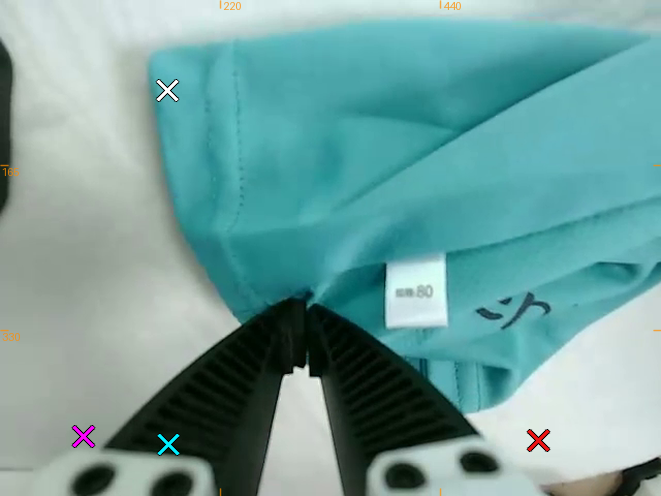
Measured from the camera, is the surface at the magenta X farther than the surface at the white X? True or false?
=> True.
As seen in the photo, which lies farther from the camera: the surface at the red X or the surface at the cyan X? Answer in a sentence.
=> That would be the surface at the red X.
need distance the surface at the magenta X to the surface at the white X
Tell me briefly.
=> 13.9 cm
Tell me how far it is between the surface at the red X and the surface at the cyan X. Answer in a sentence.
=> That's roughly 18.2 cm.
